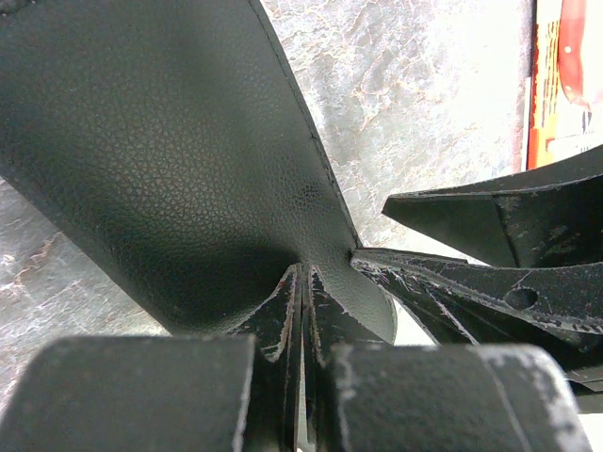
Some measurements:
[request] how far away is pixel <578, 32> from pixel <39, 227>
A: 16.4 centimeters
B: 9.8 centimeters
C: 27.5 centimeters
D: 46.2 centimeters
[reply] D
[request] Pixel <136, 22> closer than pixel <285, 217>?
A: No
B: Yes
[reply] B
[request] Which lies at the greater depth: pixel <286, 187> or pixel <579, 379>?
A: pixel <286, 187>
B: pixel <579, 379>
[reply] A
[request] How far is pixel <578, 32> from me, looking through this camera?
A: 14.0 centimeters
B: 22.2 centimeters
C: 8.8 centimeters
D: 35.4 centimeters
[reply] D
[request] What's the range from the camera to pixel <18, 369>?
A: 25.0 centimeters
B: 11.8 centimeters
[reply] B
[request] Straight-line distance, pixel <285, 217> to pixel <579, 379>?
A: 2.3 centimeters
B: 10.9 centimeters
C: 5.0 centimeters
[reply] B
